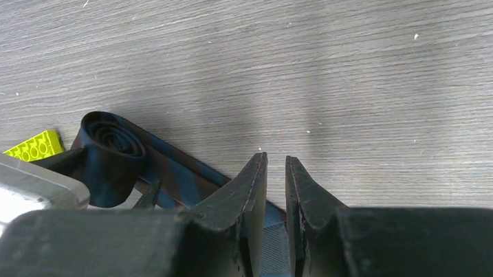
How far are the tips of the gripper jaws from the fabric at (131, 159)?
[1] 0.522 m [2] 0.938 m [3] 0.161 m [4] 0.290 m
[3]

